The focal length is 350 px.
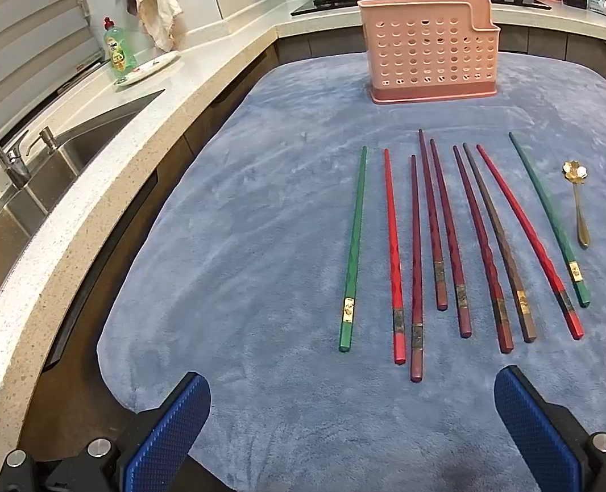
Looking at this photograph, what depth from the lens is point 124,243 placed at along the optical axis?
0.394 meters

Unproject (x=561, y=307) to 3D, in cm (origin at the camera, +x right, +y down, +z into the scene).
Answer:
(18.6, 4.3, 20.1)

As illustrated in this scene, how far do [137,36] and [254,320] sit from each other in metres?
1.063

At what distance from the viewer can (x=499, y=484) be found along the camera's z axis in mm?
140

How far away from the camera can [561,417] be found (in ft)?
0.211

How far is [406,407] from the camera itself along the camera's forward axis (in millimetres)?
190

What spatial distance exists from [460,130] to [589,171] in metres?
0.161

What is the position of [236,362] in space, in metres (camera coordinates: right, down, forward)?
(-0.050, 0.083, 0.241)

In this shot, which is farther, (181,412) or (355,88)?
(355,88)

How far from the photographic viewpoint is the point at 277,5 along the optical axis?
1.125m

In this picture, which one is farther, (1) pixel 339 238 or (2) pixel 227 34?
(2) pixel 227 34

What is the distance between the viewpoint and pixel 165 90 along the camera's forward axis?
1.963 feet

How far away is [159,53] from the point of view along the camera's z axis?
89.7cm

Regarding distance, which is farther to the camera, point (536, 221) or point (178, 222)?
point (178, 222)

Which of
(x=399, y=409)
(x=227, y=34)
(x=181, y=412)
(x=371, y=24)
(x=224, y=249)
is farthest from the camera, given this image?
(x=227, y=34)

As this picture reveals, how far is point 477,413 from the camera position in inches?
6.83

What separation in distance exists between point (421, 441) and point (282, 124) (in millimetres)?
419

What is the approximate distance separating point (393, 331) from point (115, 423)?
13.97 inches

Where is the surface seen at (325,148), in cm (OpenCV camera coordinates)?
(2.4, -11.3, 39.5)

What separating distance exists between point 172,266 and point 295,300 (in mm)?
138

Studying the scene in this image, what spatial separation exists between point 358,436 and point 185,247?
0.242m

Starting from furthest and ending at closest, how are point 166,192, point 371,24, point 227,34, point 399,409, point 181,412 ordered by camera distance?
point 227,34, point 166,192, point 371,24, point 399,409, point 181,412

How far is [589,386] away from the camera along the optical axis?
0.511 ft
